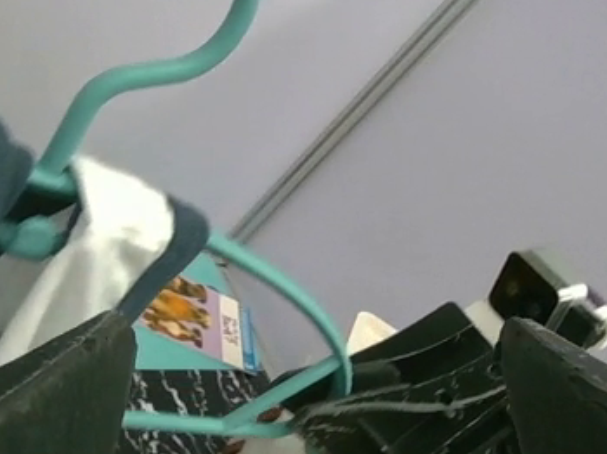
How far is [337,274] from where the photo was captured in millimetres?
1153

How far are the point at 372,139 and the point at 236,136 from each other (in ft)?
0.759

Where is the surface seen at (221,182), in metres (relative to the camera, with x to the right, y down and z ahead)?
(-0.141, -0.076, 1.173)

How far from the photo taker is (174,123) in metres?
1.013

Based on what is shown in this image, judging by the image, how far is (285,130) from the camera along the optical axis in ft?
3.759

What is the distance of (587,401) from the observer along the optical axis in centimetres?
10.0

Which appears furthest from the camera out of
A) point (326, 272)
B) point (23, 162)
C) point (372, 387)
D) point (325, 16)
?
point (326, 272)

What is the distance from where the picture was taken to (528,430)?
0.425 ft

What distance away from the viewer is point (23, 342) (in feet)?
0.607

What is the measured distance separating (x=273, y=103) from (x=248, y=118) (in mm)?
46

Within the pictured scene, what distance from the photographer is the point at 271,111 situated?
109.1cm

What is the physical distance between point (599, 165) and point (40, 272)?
87.4 cm

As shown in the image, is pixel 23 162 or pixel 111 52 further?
pixel 111 52

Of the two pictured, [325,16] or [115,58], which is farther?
[325,16]

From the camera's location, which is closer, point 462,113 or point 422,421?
point 422,421

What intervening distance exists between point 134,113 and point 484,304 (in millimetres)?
696

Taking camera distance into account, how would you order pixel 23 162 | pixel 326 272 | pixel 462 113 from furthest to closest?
pixel 326 272
pixel 462 113
pixel 23 162

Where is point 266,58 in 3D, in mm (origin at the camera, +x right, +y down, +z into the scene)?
(-54, -248, 998)

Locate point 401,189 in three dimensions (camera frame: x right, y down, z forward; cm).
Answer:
(16.1, -6.0, 110.2)

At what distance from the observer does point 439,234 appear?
1046mm

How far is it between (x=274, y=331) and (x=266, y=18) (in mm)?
520

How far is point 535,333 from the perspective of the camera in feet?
0.423

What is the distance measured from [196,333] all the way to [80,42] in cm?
44.8
